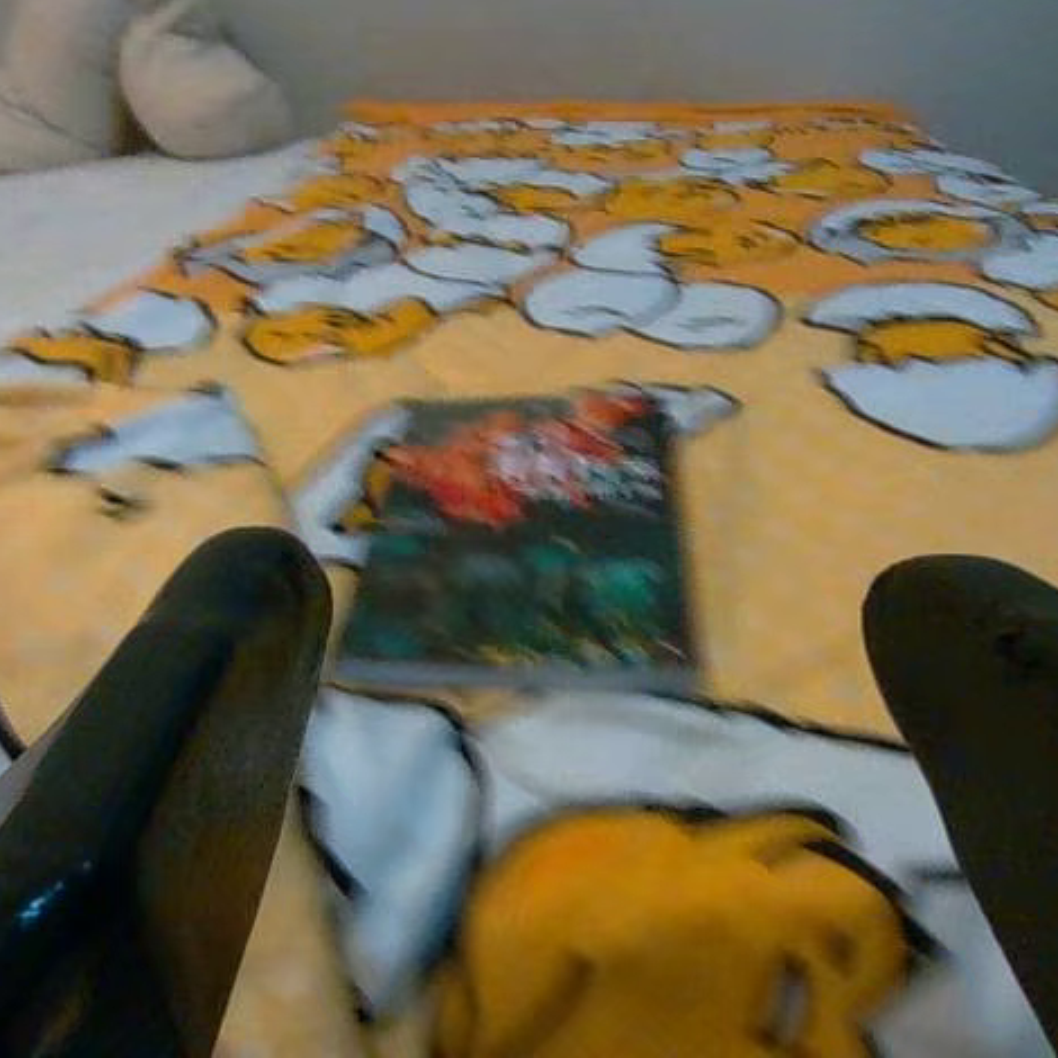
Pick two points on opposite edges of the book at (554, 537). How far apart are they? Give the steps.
True size ≈ 12.9 cm
Endpoints: (374, 535), (678, 540)
Size in pixels = √((678 - 374)² + (540 - 535)²) = 304 px
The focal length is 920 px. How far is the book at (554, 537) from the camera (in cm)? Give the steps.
Depth = focal length × true size / size in pixels = 920 × 12.9 / 304 = 39.0 cm
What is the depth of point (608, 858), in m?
0.29
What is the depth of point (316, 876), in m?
0.29
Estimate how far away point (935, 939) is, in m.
0.27
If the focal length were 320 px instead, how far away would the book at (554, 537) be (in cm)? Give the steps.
Depth = focal length × true size / size in pixels = 320 × 12.9 / 304 = 13.6 cm
